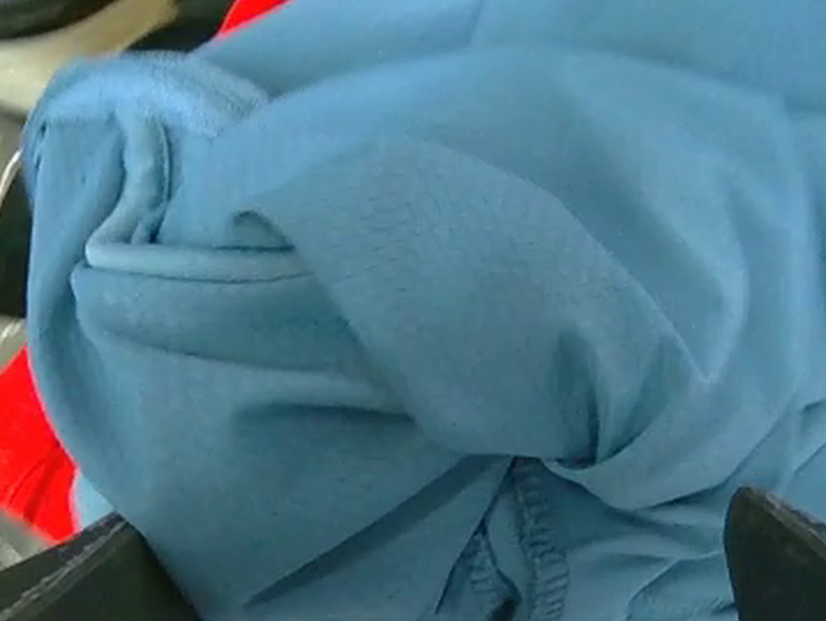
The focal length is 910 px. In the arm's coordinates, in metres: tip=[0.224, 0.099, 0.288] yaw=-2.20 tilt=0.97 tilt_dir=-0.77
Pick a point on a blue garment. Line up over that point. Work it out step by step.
Blue garment: pixel (386, 474)
Going straight down, the gripper lands at: (469, 510)
Gap right in the picture ≈ -0.015 m
Gap up in the picture ≈ 0.007 m
Picture right, in the arm's axes = (cos(yaw), sin(yaw)) = (cos(-2.20), sin(-2.20)) = (-0.589, -0.808)
Picture up, in the arm's axes = (-sin(yaw), cos(yaw)) = (0.808, -0.589)
Move = gap right · picture right + gap up · picture up = -0.015 · (-0.589, -0.808) + 0.007 · (0.808, -0.589) = (0.014, 0.008) m
Target = tip + move = (0.224, 0.099) + (0.014, 0.008) = (0.238, 0.107) m
Length of the move = √(0.014² + 0.008²) = 0.016 m
Lined up before the move (within 0.02 m)? 0.016 < 0.02, so yes
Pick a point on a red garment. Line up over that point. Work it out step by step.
Red garment: pixel (26, 476)
Going straight down, the gripper lands at: (469, 510)
Gap right in the picture ≈ -0.104 m
Gap up in the picture ≈ 0.006 m
Picture right, in the arm's axes = (cos(yaw), sin(yaw)) = (cos(-2.20), sin(-2.20)) = (-0.589, -0.808)
Picture up, in the arm's axes = (-sin(yaw), cos(yaw)) = (0.808, -0.589)
Move = gap right · picture right + gap up · picture up = -0.104 · (-0.589, -0.808) + 0.006 · (0.808, -0.589) = (0.066, 0.080) m
Target = tip + move = (0.224, 0.099) + (0.066, 0.080) = (0.290, 0.179) m
Length of the move = √(0.066² + 0.080²) = 0.104 m
Lined up before the move (within 0.02 m)? 0.104 ≥ 0.02, so no
